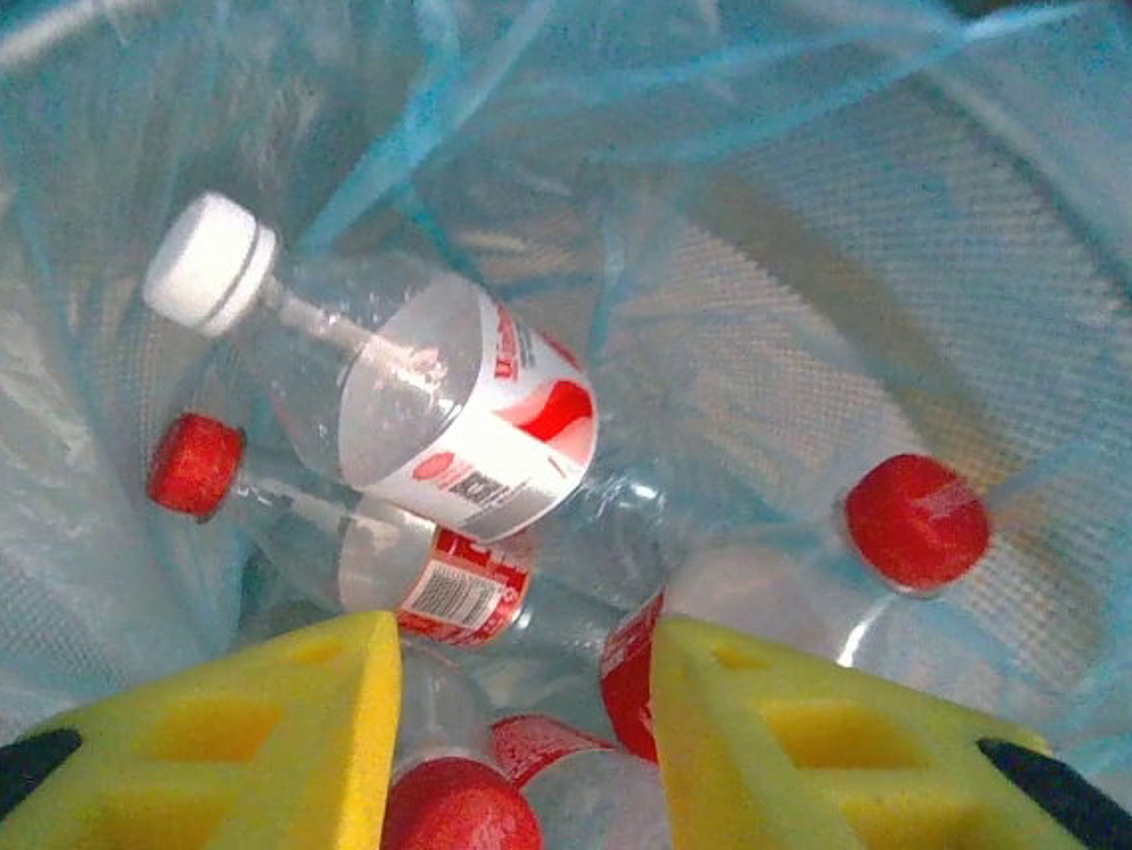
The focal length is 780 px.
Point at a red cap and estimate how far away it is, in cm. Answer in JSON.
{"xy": [916, 517], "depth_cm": 18.1}
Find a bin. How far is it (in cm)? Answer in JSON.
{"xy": [837, 209], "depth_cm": 20.6}
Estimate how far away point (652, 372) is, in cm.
28.7
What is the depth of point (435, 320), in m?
0.203
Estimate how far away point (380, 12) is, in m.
0.170
